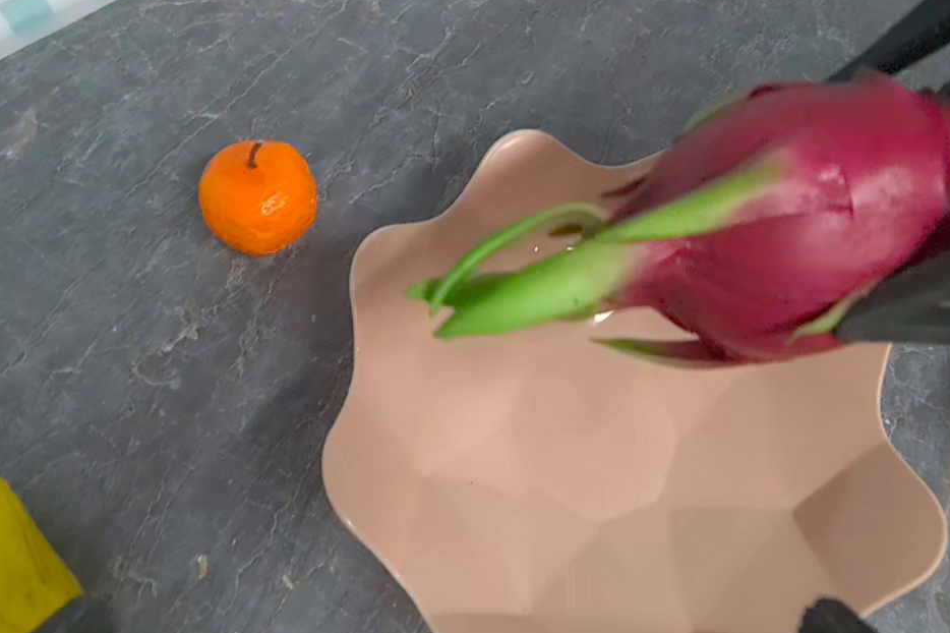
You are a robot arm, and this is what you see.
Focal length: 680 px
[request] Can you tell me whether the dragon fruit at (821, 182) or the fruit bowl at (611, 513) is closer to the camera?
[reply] dragon fruit
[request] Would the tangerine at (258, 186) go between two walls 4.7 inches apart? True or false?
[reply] True
